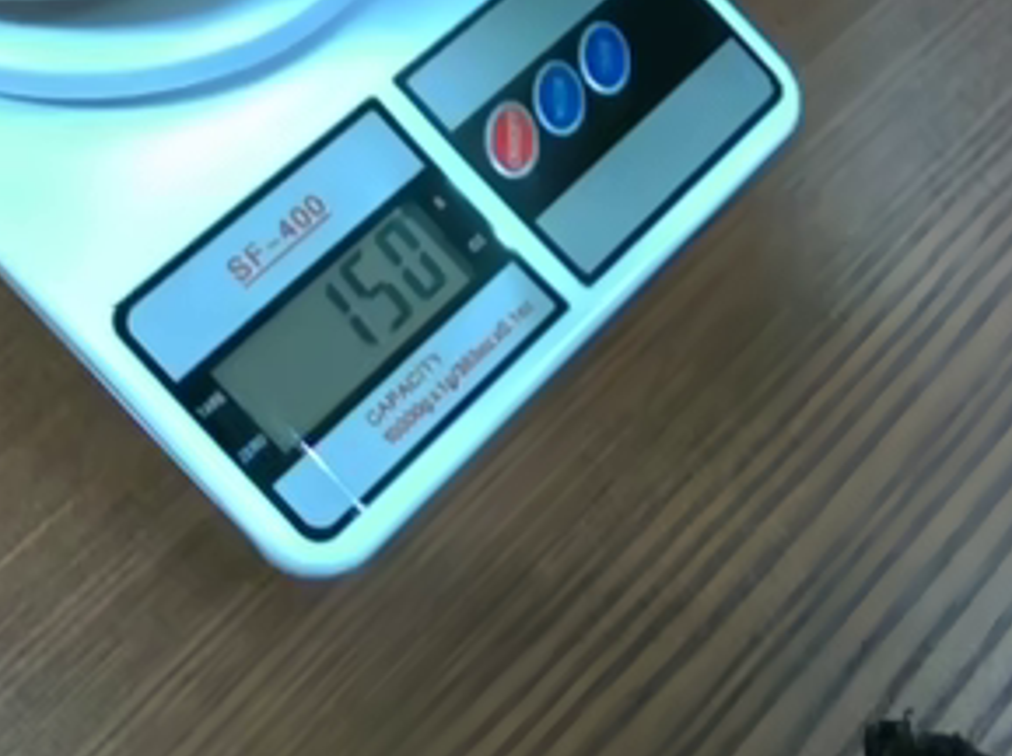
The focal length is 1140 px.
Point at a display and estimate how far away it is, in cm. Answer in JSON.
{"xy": [393, 285], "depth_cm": 21.2}
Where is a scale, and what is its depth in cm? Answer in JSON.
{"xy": [330, 169], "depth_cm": 21.4}
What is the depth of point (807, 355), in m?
0.241
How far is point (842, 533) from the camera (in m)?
0.230
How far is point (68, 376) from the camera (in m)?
0.219
